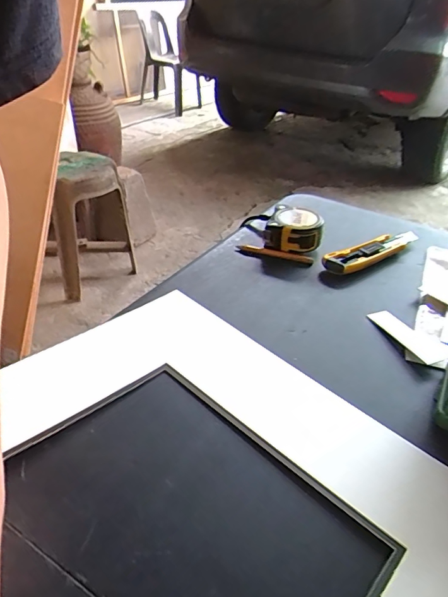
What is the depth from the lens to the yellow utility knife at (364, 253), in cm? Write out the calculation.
Edges: (324, 268), (417, 236)
Physical size across the line of sight ~ 12.3 cm
Apparent size = sqrt((417 - 324)**2 + (268 - 236)**2) = 98 px
Focal length ~ 440 px
Distance = focal length * physical size / apparent size = 440 * 12.3 / 98 = 55.2 cm
